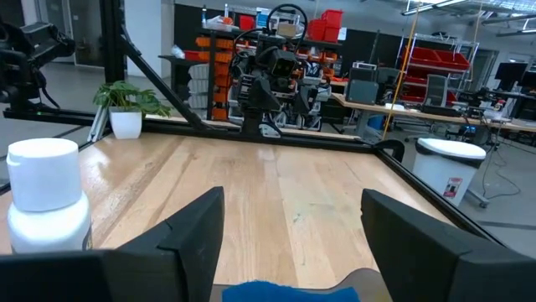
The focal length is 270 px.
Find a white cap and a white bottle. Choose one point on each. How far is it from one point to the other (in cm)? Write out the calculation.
White cap: at (43, 168), depth ≈ 11.9 cm
White bottle: at (48, 214), depth ≈ 12.8 cm
Offset across the image ≈ 2.3 cm
Depth offset = 12.8 − 11.9 = 0.9 cm
Straight-line distance = √(offset across the image² + depth offset²) = √(2.3² + 0.9²) = 2.5 cm
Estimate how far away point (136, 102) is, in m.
0.675
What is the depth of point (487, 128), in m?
2.412
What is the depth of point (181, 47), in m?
4.923
